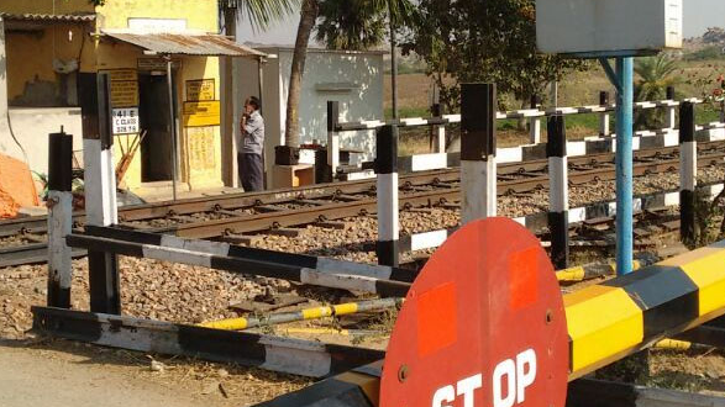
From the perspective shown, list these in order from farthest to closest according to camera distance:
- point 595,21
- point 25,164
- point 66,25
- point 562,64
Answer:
point 562,64 → point 66,25 → point 25,164 → point 595,21

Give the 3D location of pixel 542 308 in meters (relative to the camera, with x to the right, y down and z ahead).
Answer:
(0.32, 0.19, 2.13)

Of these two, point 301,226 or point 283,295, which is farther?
point 301,226

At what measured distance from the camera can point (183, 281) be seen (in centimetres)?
1031

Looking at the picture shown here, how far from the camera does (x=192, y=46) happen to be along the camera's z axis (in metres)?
20.5

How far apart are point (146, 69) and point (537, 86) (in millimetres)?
10812

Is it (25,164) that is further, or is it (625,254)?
(25,164)

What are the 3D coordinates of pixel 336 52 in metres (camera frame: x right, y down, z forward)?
(-0.59, -3.42, 26.98)

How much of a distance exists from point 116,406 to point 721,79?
25.8 ft

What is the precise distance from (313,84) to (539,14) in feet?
69.7

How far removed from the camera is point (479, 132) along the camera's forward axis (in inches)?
164

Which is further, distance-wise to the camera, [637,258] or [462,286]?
[637,258]

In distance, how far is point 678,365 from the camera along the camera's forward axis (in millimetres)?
6740

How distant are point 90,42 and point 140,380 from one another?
15243 mm

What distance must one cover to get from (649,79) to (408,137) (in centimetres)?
692

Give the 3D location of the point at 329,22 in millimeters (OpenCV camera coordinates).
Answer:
(-822, -4467, 29446)

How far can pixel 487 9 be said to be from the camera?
2666 cm

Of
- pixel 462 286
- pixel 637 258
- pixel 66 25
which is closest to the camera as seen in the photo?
pixel 462 286

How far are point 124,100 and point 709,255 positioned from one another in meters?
18.3

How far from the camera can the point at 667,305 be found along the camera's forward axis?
287 cm

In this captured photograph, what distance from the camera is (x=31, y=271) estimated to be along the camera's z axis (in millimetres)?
10990

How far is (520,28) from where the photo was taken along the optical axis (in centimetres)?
2650

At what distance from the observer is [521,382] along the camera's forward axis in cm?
205
